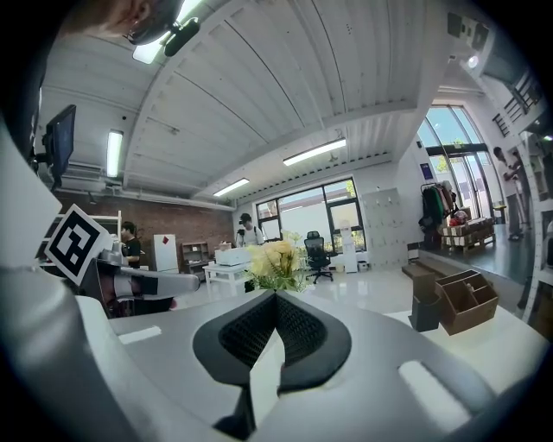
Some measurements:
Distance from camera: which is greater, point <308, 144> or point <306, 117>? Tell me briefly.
Point <308, 144> is deeper.

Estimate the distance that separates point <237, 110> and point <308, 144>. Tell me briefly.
I get 1.54 meters.

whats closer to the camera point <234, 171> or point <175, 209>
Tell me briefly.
point <234, 171>

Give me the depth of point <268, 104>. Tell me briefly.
About 1.41 meters.

